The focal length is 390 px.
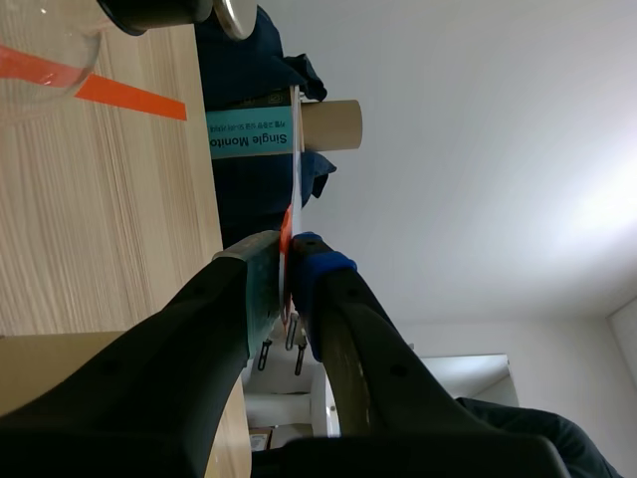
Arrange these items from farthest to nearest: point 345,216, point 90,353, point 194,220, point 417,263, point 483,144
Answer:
point 417,263 → point 345,216 → point 483,144 → point 194,220 → point 90,353

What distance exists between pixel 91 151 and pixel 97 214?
4.5 cm

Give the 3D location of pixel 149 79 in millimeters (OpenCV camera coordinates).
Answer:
(-165, -148, 362)

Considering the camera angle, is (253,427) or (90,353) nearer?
(90,353)

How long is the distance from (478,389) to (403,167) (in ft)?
6.455

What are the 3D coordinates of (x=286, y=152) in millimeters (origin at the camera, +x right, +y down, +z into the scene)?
(-57, -124, 576)

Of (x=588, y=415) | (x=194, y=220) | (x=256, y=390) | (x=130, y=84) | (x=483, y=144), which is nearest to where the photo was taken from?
(x=130, y=84)

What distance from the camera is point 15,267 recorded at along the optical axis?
209 mm

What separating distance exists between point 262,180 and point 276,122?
8.8cm

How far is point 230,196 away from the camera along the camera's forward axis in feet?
1.836

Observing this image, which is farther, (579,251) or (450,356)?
(450,356)

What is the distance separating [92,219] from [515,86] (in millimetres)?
1057

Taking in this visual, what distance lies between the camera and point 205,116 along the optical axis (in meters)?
0.500

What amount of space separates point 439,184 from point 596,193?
55.4 cm

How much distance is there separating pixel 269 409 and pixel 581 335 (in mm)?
1889

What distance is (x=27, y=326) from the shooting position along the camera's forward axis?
215 mm

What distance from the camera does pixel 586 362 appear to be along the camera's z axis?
7.158ft

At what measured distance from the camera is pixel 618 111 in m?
1.057

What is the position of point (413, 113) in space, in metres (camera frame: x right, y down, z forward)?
(0.248, -0.346, 1.087)

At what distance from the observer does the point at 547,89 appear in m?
1.008

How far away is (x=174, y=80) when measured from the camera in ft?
1.365

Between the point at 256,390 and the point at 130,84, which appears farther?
the point at 256,390

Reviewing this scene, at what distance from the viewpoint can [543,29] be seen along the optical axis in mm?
883
